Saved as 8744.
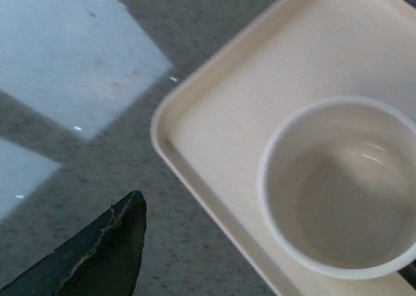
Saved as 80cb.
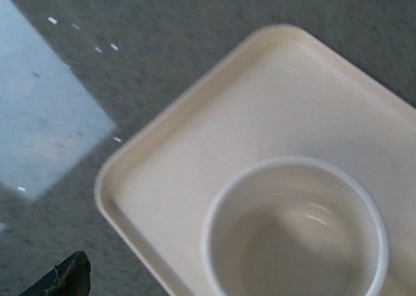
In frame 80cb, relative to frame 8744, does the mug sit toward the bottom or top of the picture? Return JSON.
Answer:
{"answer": "bottom"}
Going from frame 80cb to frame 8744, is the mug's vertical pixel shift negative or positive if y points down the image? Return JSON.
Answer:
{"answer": "negative"}
